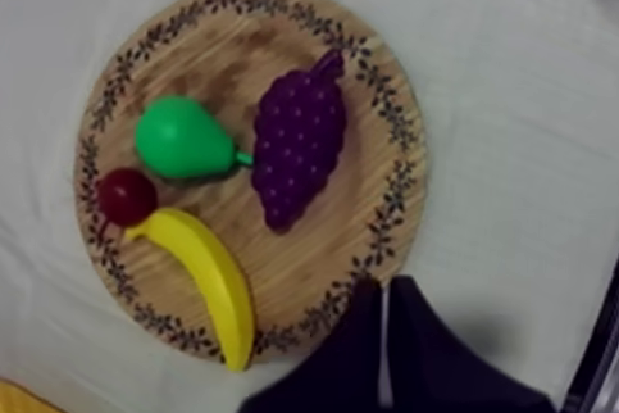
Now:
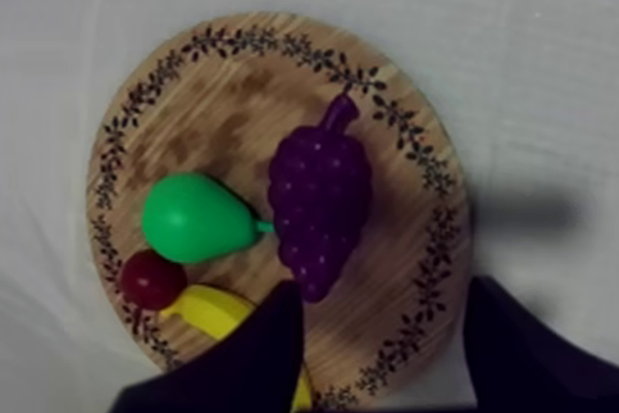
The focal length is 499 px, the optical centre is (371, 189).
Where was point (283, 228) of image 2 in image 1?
[263, 152]
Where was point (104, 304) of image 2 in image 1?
[72, 225]
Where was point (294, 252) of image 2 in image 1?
[268, 172]
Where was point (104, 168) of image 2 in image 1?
[107, 93]
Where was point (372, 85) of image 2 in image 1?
[359, 51]
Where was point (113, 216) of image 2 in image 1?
[103, 138]
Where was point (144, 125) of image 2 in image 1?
[154, 60]
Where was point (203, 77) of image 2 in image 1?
[217, 27]
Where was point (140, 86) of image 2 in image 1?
[160, 27]
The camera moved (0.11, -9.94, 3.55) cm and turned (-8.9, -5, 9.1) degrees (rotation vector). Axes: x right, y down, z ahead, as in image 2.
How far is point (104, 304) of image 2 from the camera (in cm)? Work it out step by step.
In image 1: (72, 225)
Lens distortion: too large to triangulate
Depth ≈ 41.5 cm
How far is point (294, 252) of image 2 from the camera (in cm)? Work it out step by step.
In image 1: (268, 172)
Lens distortion: small
Corrected for the turn = (268, 172) rotated by (8.9, 5, -9.1) degrees = (304, 108)
Disparity in y = 108 − 252 = -144 px
Pixels from centre = 108 − 189 = -81 px
Depth = (focal length × move down − pixels from centre × move ahead) ÷ disparity = (499 × (-9.94) − (-81) × 3.55) ÷ (-144) = (-4960.06 − (-287.55)) ÷ (-144) = -4672.51 ÷ (-144) = 32.4 cm
